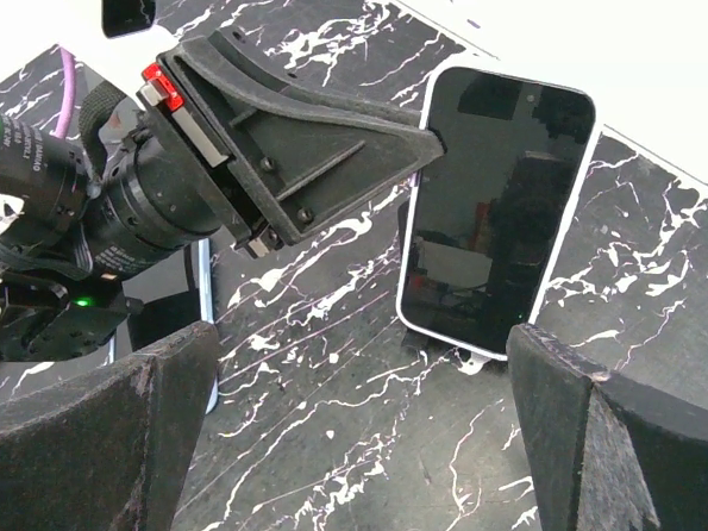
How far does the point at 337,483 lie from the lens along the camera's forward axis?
0.309 metres

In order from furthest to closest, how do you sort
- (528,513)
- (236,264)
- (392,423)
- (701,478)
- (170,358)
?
(236,264), (392,423), (528,513), (170,358), (701,478)

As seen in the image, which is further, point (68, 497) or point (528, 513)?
point (528, 513)

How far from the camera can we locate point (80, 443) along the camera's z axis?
83mm

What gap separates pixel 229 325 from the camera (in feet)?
1.233

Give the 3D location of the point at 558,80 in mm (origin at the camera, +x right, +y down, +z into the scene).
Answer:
(83, -75, 204)

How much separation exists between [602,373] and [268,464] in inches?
10.51

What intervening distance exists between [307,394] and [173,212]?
0.147 m

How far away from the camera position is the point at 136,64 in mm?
226

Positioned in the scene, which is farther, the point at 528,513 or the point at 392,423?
the point at 392,423

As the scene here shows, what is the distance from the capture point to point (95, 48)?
22.1cm

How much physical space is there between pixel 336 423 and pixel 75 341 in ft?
0.530

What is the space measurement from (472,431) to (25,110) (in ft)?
1.767

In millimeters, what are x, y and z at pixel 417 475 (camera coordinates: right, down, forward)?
(37, 123, 299)

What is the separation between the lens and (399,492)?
297 mm

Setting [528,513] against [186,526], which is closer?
[528,513]

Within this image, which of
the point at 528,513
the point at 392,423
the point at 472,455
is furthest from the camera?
the point at 392,423

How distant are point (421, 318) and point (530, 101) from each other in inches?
5.68

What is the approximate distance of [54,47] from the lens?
586mm

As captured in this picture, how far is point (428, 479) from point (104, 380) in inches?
9.47

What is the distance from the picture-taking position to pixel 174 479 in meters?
0.121

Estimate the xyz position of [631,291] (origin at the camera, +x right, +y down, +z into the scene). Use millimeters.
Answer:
(175, 16, 314)

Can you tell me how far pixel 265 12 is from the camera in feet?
1.728
